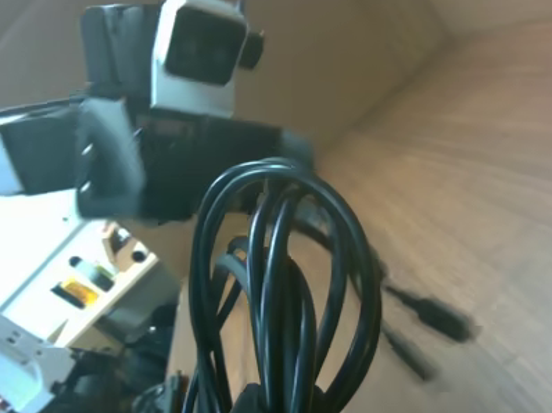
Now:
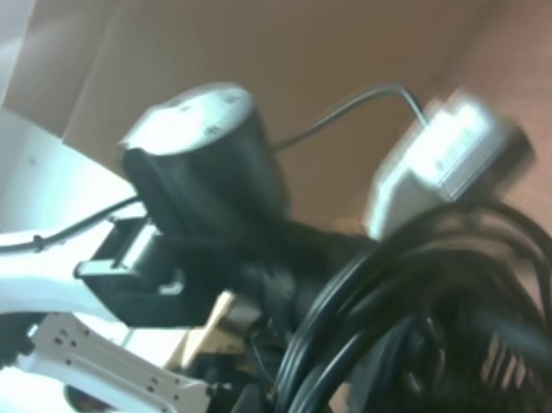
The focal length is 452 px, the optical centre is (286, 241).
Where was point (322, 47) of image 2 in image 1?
[263, 65]
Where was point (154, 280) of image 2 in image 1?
moved
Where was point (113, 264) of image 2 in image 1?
moved
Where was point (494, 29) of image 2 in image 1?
[415, 90]
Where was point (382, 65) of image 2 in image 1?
[314, 96]
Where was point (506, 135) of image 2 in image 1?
moved
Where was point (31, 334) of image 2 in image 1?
out of view
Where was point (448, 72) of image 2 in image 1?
[370, 118]
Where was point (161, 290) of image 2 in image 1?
moved
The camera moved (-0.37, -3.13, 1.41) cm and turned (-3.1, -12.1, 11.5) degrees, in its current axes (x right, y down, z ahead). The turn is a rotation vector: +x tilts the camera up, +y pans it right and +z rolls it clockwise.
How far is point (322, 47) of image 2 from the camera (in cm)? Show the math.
Same point in image 1: (263, 65)
Lens distortion: small
With the camera's turn undone = (263, 65) rotated by (3.1, 12.1, -11.5) degrees = (321, 34)
Shift in y = 34 - 47 = -13 px
Pixels from centre = 34 - 241 = -207 px
Depth = (focal length × move down - pixels from centre × move ahead) / shift = (452 × (-3.13) - (-207) × 1.41) / (-13) = (-1414.76 - (-291.87)) / (-13) = -1122.89 / (-13) = 86.4 cm
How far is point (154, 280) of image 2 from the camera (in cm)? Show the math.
Same point in image 1: it moved, so can't triangulate
Depth by eye ≈ 25.5 cm
